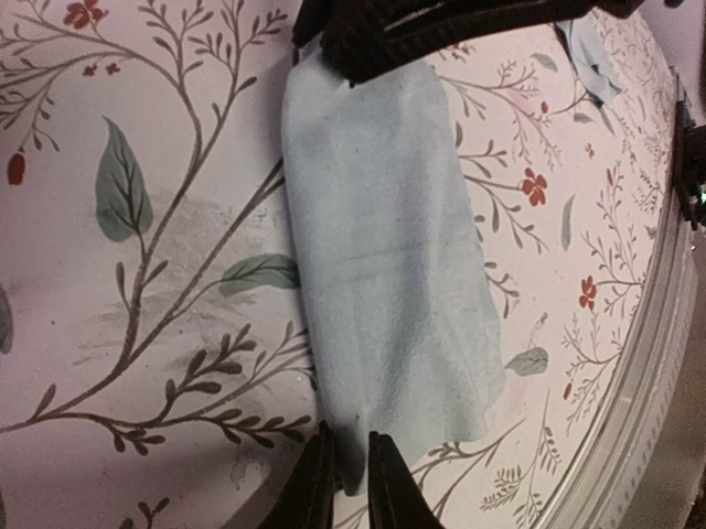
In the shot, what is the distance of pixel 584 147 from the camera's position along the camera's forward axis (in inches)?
6.79

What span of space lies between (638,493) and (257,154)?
0.348 metres

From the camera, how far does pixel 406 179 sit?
113 millimetres

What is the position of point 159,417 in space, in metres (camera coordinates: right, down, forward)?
(-0.046, 0.038, 0.078)

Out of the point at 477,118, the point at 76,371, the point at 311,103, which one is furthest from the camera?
the point at 477,118

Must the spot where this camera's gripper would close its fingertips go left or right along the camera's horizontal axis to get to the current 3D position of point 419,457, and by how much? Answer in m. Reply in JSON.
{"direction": "right", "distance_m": 0.022}

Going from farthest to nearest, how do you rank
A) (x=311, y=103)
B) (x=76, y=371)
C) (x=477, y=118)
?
(x=477, y=118), (x=311, y=103), (x=76, y=371)

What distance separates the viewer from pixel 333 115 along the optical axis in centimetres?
10.4

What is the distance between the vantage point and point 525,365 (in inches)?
5.30

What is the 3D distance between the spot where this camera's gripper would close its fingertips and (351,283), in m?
0.046

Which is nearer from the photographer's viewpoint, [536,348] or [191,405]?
[191,405]

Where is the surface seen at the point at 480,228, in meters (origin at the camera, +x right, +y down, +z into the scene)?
(0.046, -0.011, 0.128)

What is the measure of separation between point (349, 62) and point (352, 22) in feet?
0.037

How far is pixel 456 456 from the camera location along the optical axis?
0.116m

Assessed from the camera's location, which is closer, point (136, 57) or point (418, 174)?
point (136, 57)

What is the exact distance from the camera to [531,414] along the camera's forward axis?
0.444 ft

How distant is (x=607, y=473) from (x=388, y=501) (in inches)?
8.08

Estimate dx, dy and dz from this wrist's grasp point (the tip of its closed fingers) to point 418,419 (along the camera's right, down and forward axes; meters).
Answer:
(0.021, -0.002, 0.015)

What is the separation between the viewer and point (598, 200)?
0.174 meters

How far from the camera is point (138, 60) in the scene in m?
0.081

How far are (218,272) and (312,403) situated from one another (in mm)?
43

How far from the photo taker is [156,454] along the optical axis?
0.076 metres

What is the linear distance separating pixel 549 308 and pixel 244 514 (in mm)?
138

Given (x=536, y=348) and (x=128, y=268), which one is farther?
(x=536, y=348)

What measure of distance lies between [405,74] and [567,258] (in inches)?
4.28

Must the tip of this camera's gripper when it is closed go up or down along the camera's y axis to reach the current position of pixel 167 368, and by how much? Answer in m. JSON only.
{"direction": "up", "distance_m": 0.025}

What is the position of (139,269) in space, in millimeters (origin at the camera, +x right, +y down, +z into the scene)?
(-50, 2, 80)
